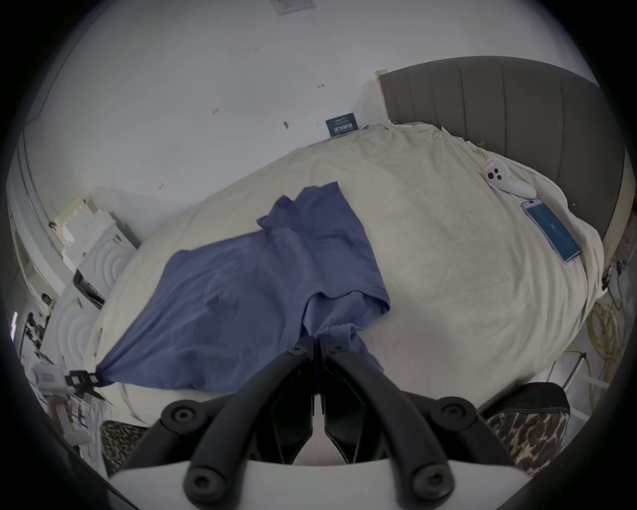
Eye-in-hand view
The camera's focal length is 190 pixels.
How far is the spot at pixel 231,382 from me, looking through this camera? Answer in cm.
About 19.5 centimetres.
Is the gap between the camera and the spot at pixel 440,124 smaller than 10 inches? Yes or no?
No.
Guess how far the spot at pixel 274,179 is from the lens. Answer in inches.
About 26.4 inches.
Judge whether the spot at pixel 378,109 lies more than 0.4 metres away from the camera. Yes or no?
Yes.
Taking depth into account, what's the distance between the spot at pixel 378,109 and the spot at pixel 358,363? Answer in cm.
About 128.8 centimetres.
